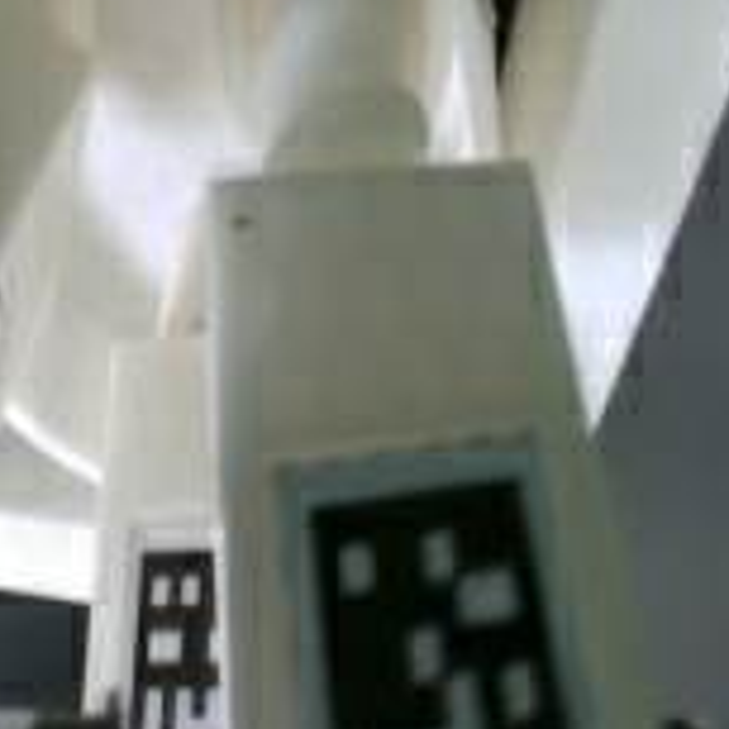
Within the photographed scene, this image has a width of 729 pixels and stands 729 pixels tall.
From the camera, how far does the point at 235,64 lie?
0.103 m

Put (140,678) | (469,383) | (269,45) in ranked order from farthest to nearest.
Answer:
(140,678)
(269,45)
(469,383)

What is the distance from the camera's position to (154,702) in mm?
118

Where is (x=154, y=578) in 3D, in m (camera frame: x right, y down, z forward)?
(-0.035, 0.020, 0.123)

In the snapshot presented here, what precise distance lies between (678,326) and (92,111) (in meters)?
0.131

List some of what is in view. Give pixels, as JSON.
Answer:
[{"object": "tagged leg", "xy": [388, 512]}]

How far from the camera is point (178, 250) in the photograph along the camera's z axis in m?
0.148

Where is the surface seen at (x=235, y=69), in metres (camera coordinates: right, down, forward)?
(-0.018, -0.023, 0.103)

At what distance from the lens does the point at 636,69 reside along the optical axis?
0.346 ft

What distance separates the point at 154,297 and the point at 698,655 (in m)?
0.188

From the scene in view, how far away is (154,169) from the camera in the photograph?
14.2cm

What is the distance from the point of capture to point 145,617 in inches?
4.79

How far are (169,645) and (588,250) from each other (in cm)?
7.6

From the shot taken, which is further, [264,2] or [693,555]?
[693,555]

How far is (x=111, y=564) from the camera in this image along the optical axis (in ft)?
0.406

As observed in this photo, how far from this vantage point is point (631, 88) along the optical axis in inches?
4.21

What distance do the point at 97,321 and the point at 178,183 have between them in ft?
0.100

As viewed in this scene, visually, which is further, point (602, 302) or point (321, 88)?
point (602, 302)
